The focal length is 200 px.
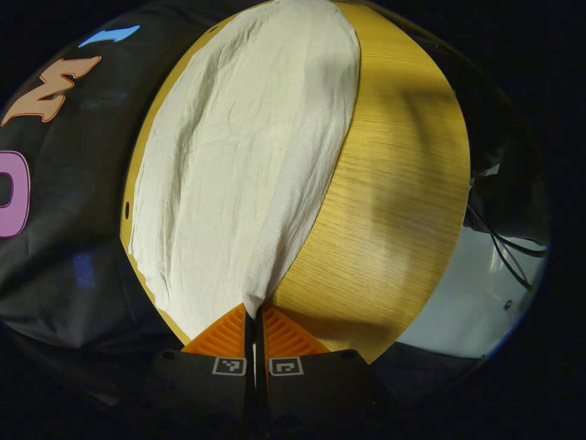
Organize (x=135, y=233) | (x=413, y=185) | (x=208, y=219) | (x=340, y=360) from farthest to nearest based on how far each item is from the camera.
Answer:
1. (x=135, y=233)
2. (x=208, y=219)
3. (x=413, y=185)
4. (x=340, y=360)

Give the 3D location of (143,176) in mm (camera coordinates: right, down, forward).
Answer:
(-300, -106, 305)

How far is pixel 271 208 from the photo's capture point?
0.12m

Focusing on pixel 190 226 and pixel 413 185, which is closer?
pixel 413 185

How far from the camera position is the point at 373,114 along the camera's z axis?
0.09 metres

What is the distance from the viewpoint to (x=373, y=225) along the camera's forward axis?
0.09 metres

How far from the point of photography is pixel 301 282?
0.378 ft

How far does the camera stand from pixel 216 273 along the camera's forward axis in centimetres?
15.6

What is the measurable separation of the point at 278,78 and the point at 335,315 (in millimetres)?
204

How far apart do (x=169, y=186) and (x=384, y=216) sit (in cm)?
21.6

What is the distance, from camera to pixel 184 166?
0.624 ft

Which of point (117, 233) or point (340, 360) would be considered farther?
point (117, 233)

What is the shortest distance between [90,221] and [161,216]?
1.674 ft

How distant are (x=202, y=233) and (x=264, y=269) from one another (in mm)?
85

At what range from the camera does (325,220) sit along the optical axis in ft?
0.35

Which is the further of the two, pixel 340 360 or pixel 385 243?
pixel 385 243

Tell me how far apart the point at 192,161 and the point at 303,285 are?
7.07 inches

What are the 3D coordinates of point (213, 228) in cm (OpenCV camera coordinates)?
(-6.9, 0.8, 16.0)

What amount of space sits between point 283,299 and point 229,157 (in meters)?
0.13

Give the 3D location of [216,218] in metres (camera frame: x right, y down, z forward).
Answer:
(-0.065, -0.002, 0.158)

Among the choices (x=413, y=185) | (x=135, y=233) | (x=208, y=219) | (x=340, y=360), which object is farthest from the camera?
(x=135, y=233)

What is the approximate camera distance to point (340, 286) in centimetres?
10.2

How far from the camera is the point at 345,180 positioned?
0.333 ft
